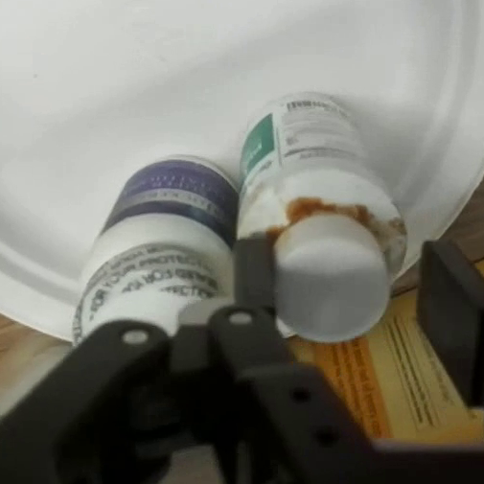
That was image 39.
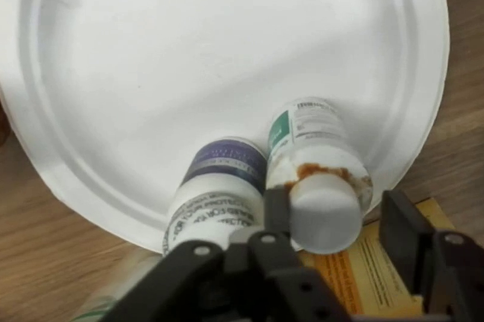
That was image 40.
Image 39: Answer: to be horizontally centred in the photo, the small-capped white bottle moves left.
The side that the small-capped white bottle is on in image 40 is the right.
